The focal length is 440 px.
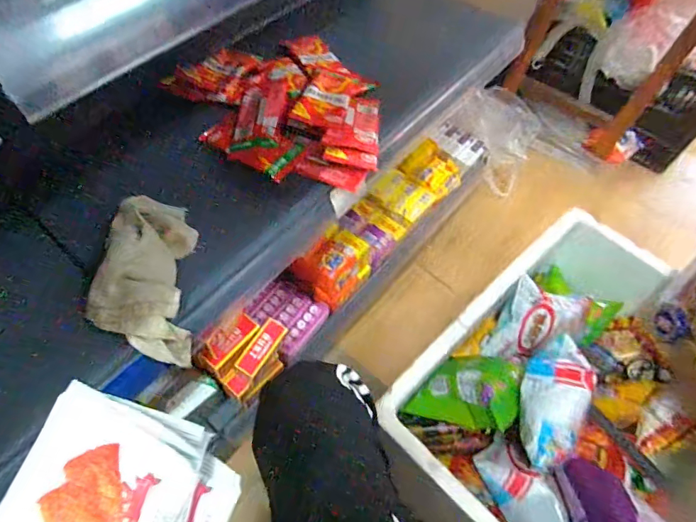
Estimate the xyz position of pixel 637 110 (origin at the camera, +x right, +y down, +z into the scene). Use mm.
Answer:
(808, -426, 1339)

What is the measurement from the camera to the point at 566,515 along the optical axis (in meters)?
0.644

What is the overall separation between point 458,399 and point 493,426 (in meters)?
0.062

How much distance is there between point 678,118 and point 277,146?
49.50 inches

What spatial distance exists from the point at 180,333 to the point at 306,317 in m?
0.343

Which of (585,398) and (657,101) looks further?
(657,101)

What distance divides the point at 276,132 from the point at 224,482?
1.726 ft

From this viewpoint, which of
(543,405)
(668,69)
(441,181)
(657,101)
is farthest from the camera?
(657,101)

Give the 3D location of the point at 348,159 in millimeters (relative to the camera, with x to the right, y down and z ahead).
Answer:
(-2, -139, 607)

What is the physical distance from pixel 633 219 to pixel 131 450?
5.454 ft

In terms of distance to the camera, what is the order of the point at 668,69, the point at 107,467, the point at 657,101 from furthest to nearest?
the point at 657,101
the point at 668,69
the point at 107,467

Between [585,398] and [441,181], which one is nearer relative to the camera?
[585,398]

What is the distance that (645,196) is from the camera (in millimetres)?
1467

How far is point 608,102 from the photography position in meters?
1.357

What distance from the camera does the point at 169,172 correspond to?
58.9 centimetres

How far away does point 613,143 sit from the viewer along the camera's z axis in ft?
4.642

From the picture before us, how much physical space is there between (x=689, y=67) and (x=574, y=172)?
1.221ft

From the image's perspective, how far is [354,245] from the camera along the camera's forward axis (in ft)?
2.763

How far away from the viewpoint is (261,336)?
0.654 meters

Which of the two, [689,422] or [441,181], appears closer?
[689,422]

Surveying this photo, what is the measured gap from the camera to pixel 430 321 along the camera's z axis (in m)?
1.223

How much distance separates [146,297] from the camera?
1.563 feet

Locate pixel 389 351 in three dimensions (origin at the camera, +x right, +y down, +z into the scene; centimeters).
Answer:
(10.9, 24.9, 123.8)
